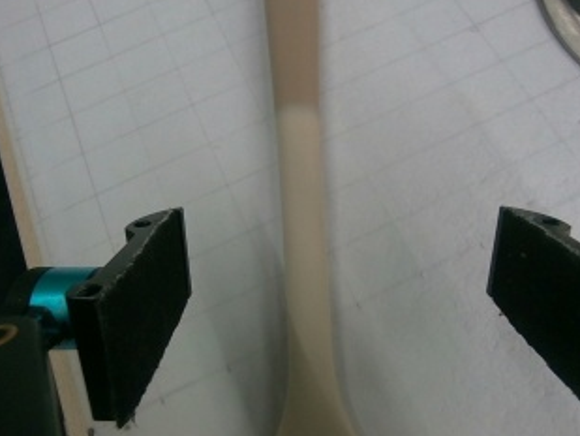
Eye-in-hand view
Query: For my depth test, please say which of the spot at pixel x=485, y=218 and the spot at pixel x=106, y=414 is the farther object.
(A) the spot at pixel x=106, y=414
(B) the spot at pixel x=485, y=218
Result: B
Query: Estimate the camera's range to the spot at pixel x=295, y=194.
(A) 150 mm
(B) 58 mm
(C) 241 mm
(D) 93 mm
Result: A
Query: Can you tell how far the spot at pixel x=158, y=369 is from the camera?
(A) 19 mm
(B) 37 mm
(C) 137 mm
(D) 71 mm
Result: C
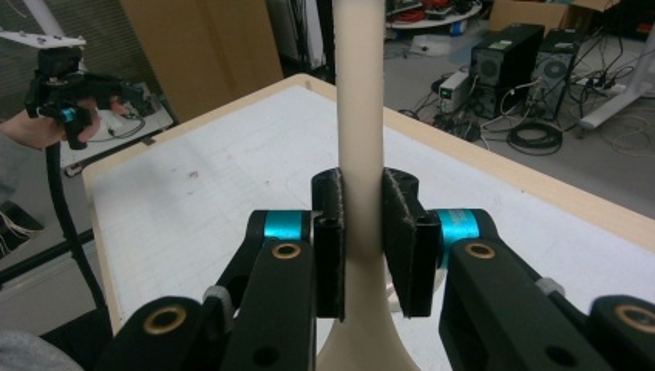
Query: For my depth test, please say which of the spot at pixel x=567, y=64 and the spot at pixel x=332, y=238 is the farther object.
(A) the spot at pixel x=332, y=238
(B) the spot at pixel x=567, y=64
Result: B
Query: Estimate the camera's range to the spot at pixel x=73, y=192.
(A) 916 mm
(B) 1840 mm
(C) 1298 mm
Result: B
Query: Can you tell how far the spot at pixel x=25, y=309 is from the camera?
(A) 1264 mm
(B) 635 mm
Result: A
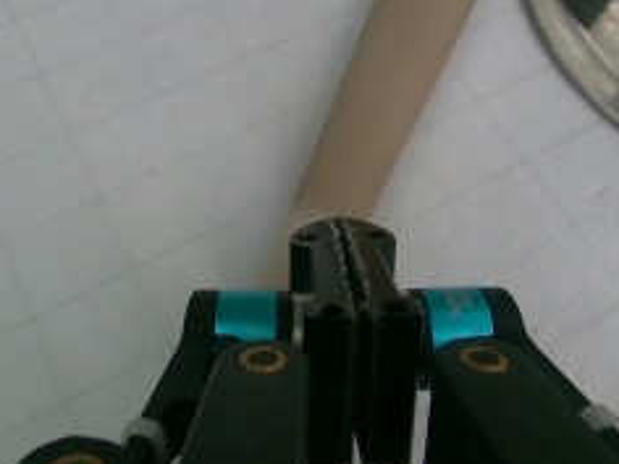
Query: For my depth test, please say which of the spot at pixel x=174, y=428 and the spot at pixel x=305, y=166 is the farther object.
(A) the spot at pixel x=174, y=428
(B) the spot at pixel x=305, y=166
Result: B
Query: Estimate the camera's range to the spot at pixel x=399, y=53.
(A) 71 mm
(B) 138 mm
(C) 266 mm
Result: B
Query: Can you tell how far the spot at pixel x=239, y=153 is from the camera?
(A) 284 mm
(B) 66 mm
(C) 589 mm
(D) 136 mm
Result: D
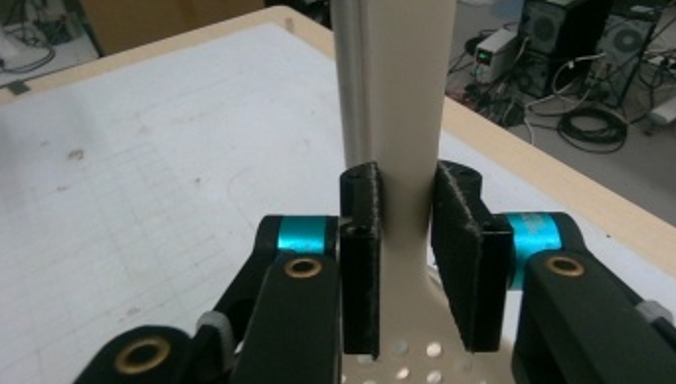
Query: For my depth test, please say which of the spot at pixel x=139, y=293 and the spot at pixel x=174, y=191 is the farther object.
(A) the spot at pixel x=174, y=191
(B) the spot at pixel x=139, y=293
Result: A
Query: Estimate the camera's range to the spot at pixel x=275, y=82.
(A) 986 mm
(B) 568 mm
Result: B
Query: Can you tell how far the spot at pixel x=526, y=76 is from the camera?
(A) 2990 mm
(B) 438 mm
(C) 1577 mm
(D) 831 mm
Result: C
